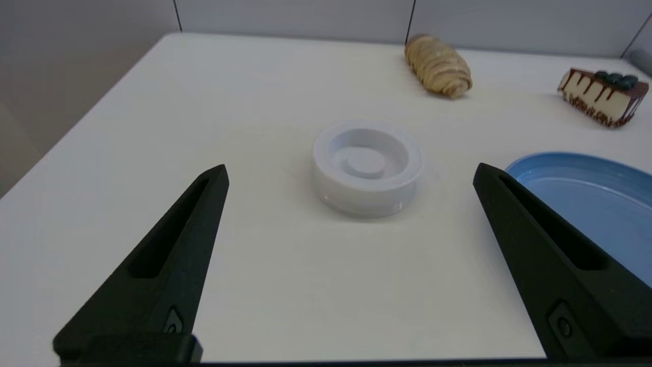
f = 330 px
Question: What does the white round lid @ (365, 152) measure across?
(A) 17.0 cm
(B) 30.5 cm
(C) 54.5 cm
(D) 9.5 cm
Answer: (D)

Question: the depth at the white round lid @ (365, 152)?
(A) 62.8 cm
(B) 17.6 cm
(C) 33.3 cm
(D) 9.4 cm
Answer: (C)

